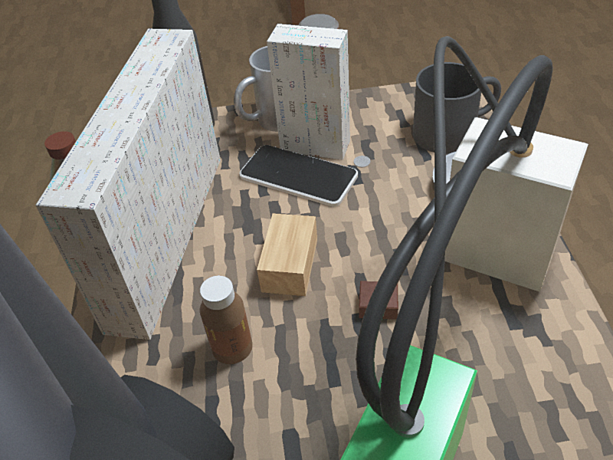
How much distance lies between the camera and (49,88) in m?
2.422

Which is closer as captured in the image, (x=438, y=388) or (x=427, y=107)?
(x=438, y=388)

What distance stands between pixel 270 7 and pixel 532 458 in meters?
2.471

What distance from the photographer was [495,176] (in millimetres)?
612

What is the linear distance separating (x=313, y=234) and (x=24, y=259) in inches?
16.23

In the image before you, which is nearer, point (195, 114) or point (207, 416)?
point (207, 416)

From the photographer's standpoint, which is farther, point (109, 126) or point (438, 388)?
point (109, 126)

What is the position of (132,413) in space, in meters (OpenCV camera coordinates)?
(-0.110, 0.117, 0.412)

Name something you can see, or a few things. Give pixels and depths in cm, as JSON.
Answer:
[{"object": "box", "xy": [136, 185], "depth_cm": 61.9}, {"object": "coin", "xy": [362, 161], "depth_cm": 85.3}, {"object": "mug", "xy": [454, 107], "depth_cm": 80.1}, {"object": "phone", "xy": [299, 175], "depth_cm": 83.3}]

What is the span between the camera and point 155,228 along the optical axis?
2.213 ft

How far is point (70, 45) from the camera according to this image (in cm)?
262.9

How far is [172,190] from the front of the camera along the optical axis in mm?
713

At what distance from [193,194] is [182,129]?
0.286 ft

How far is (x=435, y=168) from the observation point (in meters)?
0.452

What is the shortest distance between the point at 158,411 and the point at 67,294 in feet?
4.567

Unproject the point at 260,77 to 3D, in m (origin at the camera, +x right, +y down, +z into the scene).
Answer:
(-0.060, -0.200, 0.853)

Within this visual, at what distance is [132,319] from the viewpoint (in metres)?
0.658

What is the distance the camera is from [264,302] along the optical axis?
70.7 cm
